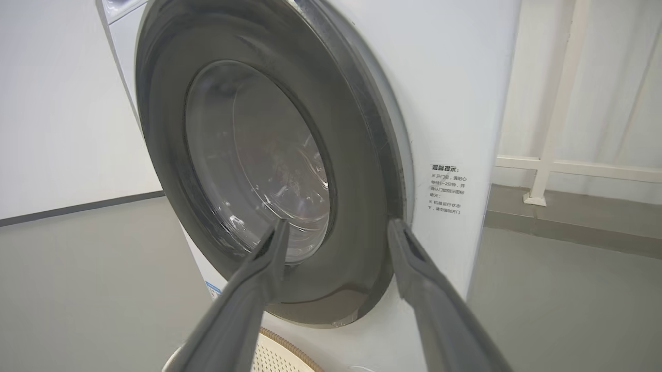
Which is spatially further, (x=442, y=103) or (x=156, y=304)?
(x=156, y=304)

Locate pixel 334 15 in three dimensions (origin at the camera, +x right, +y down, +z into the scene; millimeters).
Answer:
(4, -127, 187)

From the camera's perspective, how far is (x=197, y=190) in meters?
0.439

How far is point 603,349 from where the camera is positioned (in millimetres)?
511

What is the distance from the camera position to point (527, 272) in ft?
2.404

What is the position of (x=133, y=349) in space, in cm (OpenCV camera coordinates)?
(-48.0, 40.5, 60.2)

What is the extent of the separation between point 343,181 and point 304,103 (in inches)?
2.98

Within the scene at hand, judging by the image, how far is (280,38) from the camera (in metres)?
0.198

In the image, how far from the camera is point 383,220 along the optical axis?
0.684ft

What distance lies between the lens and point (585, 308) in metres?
0.604

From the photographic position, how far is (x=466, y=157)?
19.2 centimetres

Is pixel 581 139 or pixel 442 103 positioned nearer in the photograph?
pixel 442 103

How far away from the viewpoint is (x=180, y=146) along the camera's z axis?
1.324 ft

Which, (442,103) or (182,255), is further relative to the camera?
(182,255)

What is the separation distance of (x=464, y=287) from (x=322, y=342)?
27.4 cm

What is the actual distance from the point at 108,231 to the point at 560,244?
179.4 centimetres

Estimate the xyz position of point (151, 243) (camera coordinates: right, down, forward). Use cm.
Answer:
(-72.0, 23.8, 101.8)

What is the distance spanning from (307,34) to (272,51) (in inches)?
1.71

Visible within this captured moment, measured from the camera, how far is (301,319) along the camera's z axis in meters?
0.343

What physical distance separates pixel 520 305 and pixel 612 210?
0.616 m

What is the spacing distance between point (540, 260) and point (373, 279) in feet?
2.724

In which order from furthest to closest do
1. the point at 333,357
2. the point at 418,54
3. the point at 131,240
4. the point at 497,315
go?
the point at 131,240, the point at 497,315, the point at 333,357, the point at 418,54

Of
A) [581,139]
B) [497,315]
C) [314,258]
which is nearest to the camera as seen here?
[314,258]
